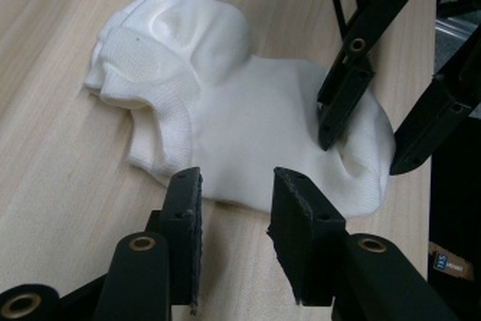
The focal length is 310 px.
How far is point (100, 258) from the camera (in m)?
0.127
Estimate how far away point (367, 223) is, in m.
0.151
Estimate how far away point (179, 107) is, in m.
0.135
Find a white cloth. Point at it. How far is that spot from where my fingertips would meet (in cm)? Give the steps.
Where the fingertips would meet: at (236, 193), depth ≈ 11.4 cm
White cloth: at (222, 104), depth ≈ 14.5 cm
Ahead = object depth - fingertip depth = 14.5 - 11.4 = 3.1 cm
Right of the fingertips ≈ -0.4 cm
Down from the fingertips ≈ -3.9 cm
Distance = √(ahead² + right² + down²) = √(3.1² + (-0.4)² + (-3.9)²) = 5.0 cm
